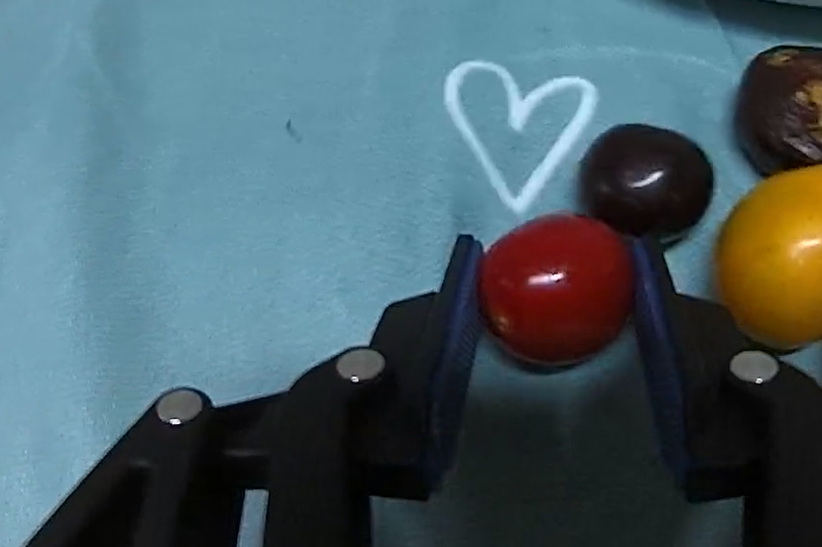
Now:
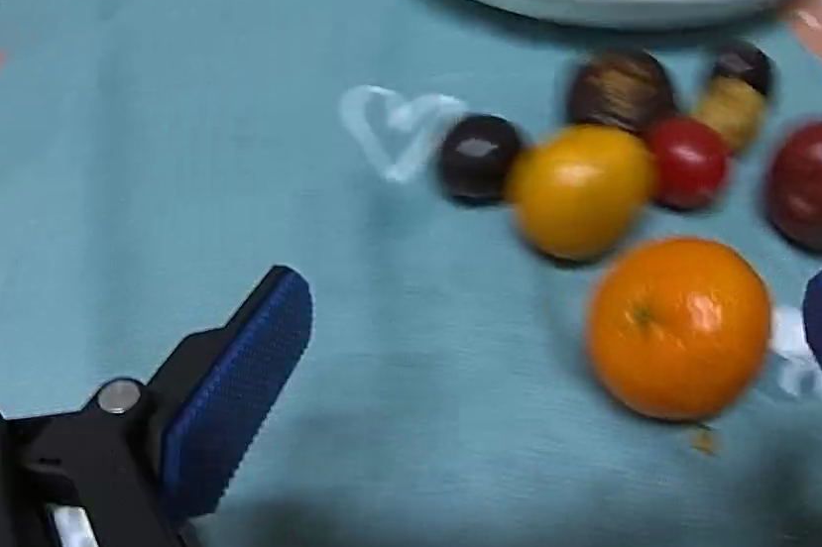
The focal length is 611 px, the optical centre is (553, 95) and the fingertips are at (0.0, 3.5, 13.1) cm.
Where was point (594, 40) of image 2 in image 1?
[749, 13]
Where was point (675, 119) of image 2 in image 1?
out of view
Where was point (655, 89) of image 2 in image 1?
out of view
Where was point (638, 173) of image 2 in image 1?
out of view
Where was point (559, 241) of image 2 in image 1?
[794, 330]
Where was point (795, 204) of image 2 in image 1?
out of view
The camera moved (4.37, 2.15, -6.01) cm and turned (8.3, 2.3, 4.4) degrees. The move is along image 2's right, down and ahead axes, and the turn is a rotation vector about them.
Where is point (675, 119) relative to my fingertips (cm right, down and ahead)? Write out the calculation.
Same point in image 1: out of view, so can't triangulate
Estimated depth ≈ 19.9 cm
Right of the camera = (x − centre x) × depth ÷ focal length = (675 − 553) × 19.9 ÷ 611 = 4.0 cm
Down from the camera = (y − centre y) × depth ÷ focal length = (119 − 95) × 19.9 ÷ 611 = 0.8 cm
Offset = (right, down, depth) − fingertips = (4.0, 0.8, 19.9) − (0.0, 3.5, 13.1) = (4.0, -2.7, 6.8) cm
Would closing now pinch that exact spot? no
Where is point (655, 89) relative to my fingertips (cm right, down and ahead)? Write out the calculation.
Same point in image 1: out of view, so can't triangulate
Estimated depth ≈ 21.3 cm
Right of the camera = (x − centre x) × depth ÷ focal length = (655 − 553) × 21.3 ÷ 611 = 3.6 cm
Down from the camera = (y − centre y) × depth ÷ focal length = (89 − 95) × 21.3 ÷ 611 = -0.2 cm
Offset = (right, down, depth) − fingertips = (3.6, -0.2, 21.3) − (0.0, 3.5, 13.1) = (3.6, -3.7, 8.2) cm
Would closing now pinch that exact spot? no
